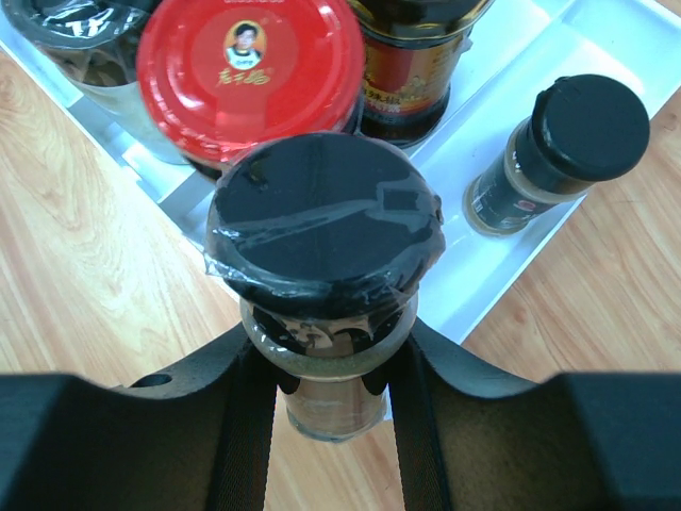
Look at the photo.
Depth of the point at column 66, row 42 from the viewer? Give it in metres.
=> 0.148
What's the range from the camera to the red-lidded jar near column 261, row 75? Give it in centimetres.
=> 11.4
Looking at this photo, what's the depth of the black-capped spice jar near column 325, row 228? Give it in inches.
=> 2.8
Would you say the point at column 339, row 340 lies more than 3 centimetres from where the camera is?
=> Yes.
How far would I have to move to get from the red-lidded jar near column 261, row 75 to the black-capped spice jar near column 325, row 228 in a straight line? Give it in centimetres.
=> 6.6
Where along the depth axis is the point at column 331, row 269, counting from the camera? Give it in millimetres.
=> 66
